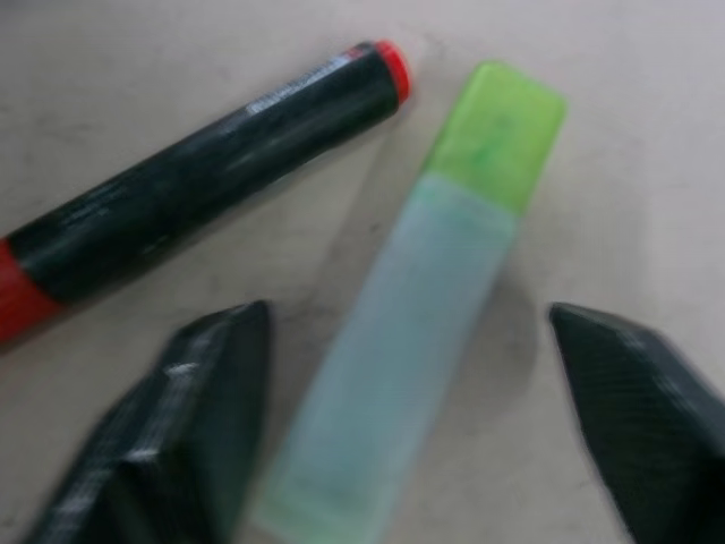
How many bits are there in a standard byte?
Eight
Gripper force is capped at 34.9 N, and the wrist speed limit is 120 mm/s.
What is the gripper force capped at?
34.9 N
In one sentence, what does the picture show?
It is a blurry close-up of a gripper's dark fingers on either side of a pale, green-ended object, with a black and red pen-like item nearby on a light surface.
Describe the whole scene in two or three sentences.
A pale, translucent stick-shaped object with a bright green end lies on a light greyish surface between two dark gripper fingers. To its upper left is a dark marker-like pen with red at both ends. The image is somewhat blurry.
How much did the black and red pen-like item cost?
The photo can't tell that.
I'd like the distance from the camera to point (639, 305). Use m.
about 0.111 m
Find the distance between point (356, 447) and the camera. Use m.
about 0.083 m
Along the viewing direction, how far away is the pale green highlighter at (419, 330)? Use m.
about 0.090 m
